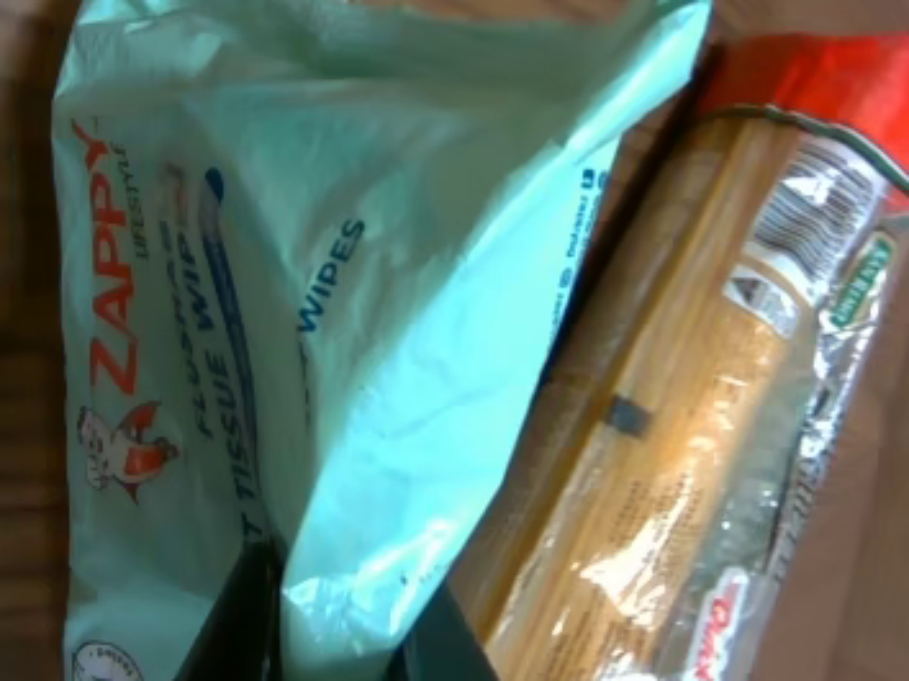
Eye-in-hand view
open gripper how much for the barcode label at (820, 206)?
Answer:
roughly 25 mm
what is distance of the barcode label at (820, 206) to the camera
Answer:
roughly 223 mm
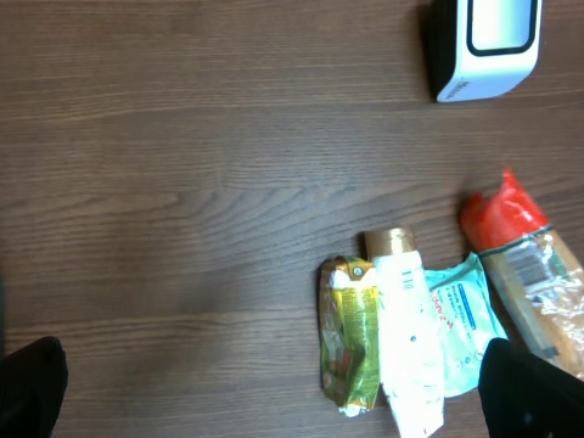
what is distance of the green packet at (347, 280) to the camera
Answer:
roughly 361 mm
